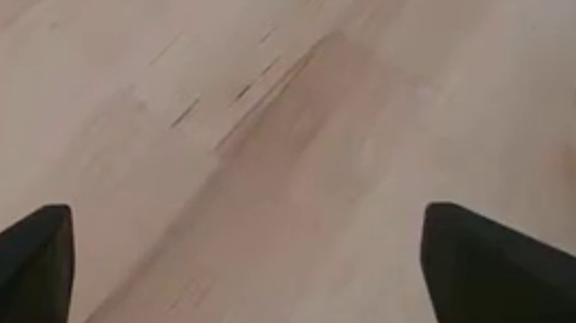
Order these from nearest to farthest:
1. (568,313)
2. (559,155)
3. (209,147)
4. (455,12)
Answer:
(568,313) < (209,147) < (559,155) < (455,12)

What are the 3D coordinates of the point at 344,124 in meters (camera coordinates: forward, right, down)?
(0.259, 0.019, -0.013)

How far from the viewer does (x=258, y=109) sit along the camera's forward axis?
0.26m

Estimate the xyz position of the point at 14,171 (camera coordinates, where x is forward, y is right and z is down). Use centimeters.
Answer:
(22.7, -9.0, 0.3)

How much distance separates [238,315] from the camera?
22.2 cm

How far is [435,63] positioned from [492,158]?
0.04 meters

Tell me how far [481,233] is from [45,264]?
55mm

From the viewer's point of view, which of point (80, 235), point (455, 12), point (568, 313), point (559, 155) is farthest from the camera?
point (455, 12)

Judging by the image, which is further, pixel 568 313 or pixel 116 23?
pixel 116 23

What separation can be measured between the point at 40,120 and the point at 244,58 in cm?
7.7

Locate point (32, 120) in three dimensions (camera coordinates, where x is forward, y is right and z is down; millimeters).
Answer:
(236, -87, -14)

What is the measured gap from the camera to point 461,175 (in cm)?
25.9

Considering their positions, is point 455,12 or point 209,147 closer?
point 209,147

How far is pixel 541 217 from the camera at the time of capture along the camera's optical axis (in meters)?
0.26

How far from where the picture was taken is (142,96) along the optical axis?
9.79 inches

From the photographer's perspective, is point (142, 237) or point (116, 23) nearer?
point (142, 237)

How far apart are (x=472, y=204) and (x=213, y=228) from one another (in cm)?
8.9

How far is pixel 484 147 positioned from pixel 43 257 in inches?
8.09

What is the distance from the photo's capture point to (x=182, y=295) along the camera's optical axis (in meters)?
0.22

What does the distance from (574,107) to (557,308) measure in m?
0.22

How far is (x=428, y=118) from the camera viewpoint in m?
0.27

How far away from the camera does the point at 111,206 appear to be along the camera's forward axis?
22.8cm

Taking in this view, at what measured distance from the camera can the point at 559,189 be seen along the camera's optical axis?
0.27 m
